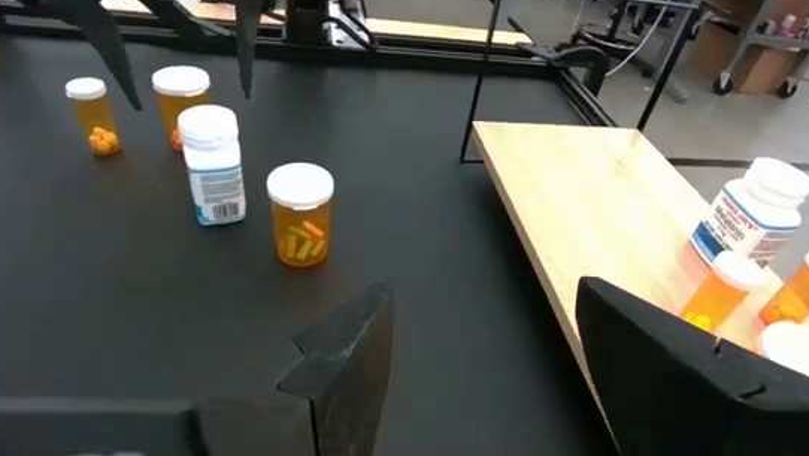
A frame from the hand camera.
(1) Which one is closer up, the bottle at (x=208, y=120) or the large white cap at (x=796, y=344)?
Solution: large white cap
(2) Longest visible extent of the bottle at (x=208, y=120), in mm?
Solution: 90
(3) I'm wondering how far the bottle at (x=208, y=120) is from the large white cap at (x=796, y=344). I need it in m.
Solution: 0.379
